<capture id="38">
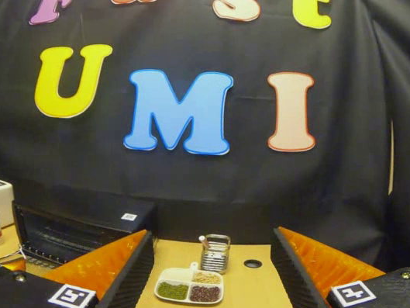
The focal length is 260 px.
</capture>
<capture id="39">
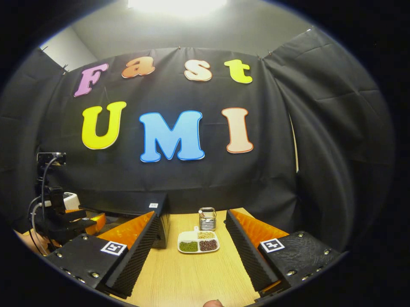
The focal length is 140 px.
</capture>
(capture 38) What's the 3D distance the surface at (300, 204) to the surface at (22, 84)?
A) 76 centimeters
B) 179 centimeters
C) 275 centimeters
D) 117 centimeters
D)
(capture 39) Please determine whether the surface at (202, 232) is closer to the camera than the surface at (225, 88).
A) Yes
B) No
A)
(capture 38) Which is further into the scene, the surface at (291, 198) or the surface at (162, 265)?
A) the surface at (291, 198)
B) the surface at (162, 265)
A)
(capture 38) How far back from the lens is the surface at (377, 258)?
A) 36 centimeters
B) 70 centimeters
B)
